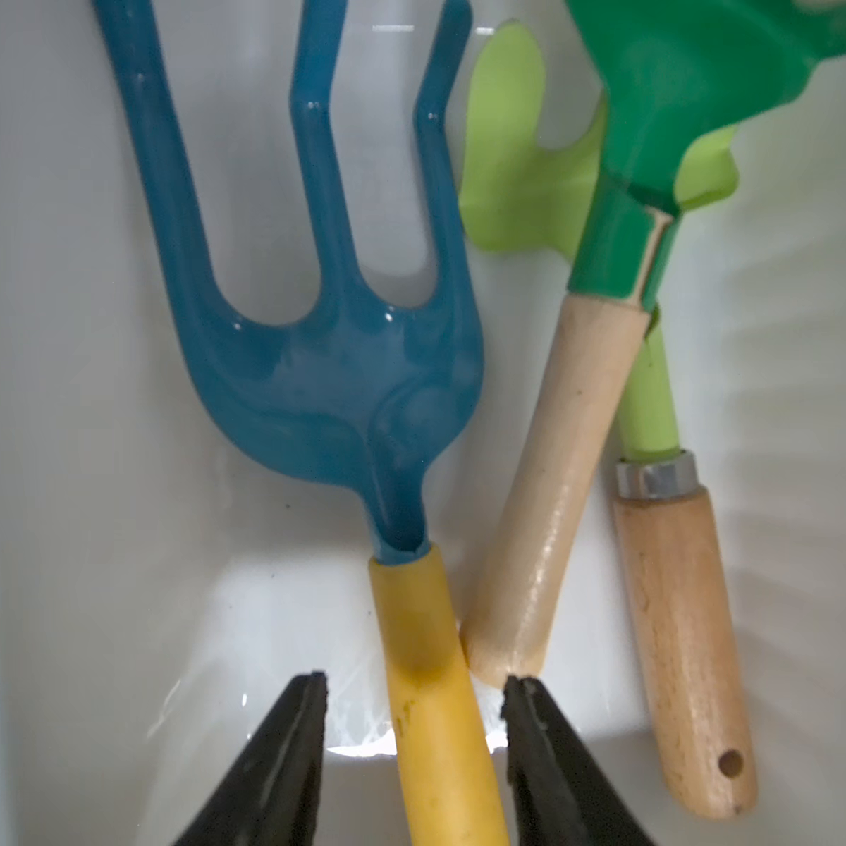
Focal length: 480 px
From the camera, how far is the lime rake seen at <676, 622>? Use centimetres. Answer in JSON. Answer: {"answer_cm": 11.5}
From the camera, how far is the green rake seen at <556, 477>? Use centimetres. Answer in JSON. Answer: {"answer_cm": 10.1}
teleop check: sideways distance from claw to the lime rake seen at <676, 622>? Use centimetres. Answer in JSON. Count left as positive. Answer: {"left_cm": -6.4}
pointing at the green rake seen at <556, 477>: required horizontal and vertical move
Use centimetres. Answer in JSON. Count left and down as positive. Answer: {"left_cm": -3.0, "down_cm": -3.4}
